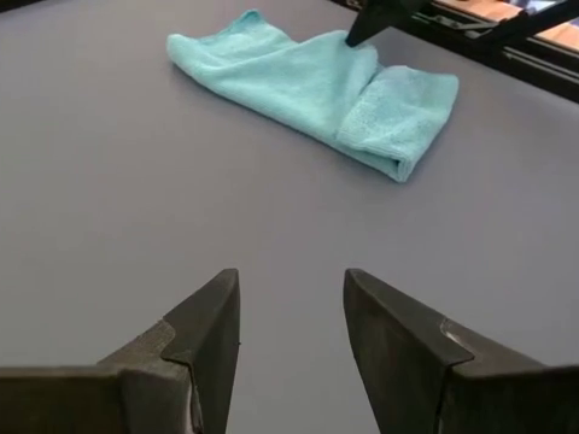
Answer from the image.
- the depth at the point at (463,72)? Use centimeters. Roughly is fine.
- Approximately 51 cm
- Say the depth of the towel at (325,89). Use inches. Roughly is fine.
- Approximately 16 in
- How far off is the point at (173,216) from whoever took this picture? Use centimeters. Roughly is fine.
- Approximately 31 cm
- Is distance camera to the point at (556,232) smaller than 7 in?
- Nope
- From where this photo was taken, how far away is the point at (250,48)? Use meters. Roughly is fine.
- Approximately 0.46 m
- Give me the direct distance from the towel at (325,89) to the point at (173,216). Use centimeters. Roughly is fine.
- Approximately 21 cm
